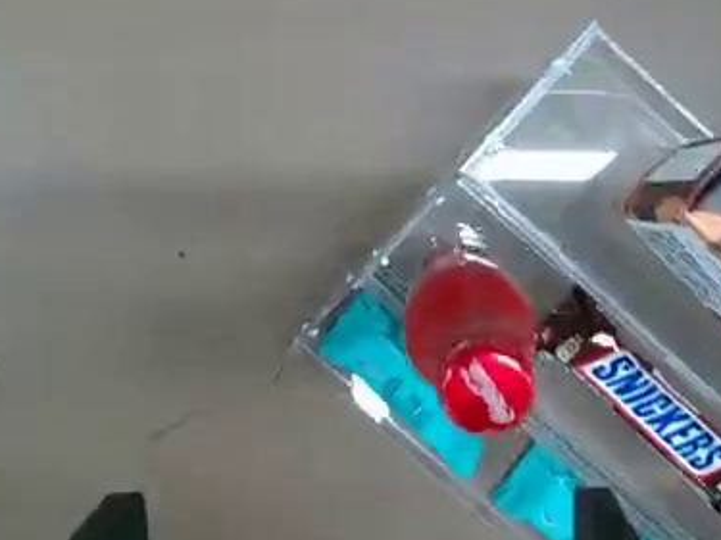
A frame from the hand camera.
(1) How far from the camera would you say the red-capped bottle near (468, 339) is? Tell me briefly.
Solution: Roughly 224 mm.
(2) Does the spot at pixel (333, 143) sit beyond the 300 mm mark from the camera? Yes or no?
Solution: Yes
(3) Give the depth of the spot at pixel (700, 519) relative to the camera. Tell me briefly.
Solution: 461 mm.
(4) What is the distance between the camera and the spot at pixel (200, 329)? Answer in a sentence.
Solution: I'd say 485 mm.
(5) What's the distance to the spot at pixel (22, 398) from the camera position? Answer in a sentence.
Solution: It's about 500 mm away.
(6) What's the range from the camera to the spot at pixel (418, 404)? Answer in a sentence.
Solution: The camera is 449 mm from the spot at pixel (418, 404).
